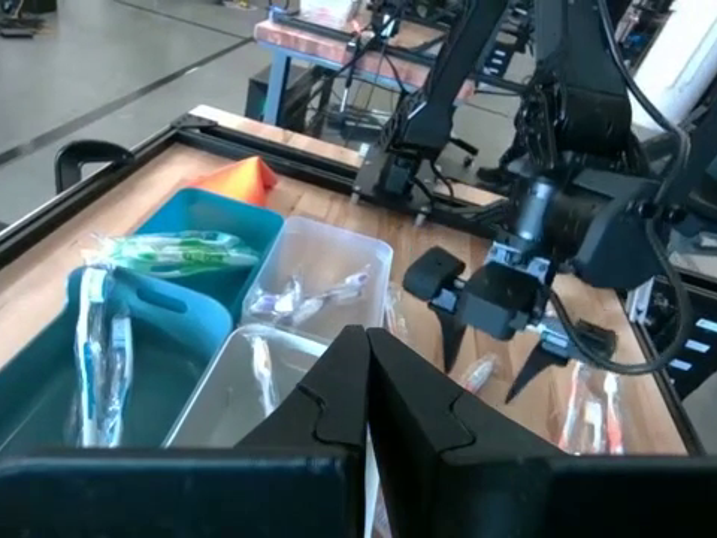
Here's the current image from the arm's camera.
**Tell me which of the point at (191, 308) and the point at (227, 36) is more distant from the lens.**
I'd go with the point at (227, 36).

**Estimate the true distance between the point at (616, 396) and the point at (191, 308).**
I'd say 45.5 cm.

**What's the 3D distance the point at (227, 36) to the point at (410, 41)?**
Estimated: 348.6 cm.

